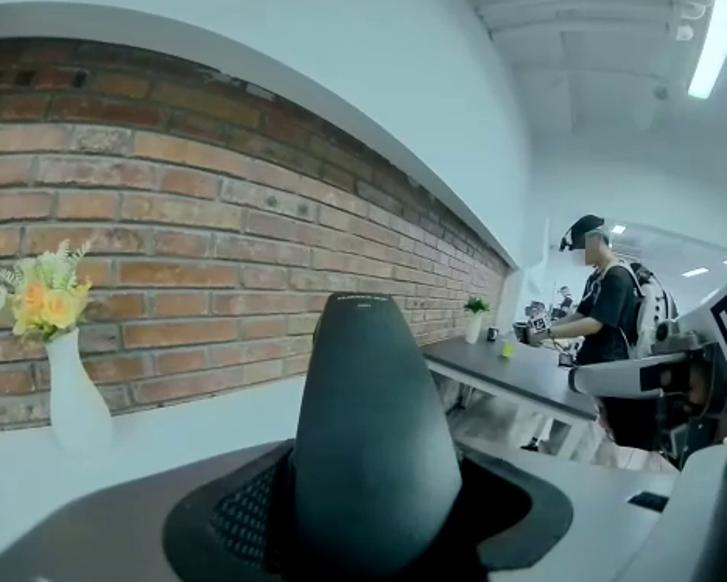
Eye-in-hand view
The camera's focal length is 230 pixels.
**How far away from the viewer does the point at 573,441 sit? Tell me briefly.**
Looks like 54.7 cm.

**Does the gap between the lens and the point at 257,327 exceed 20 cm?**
Yes

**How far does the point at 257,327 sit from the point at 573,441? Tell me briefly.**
It comes to 107.4 cm.

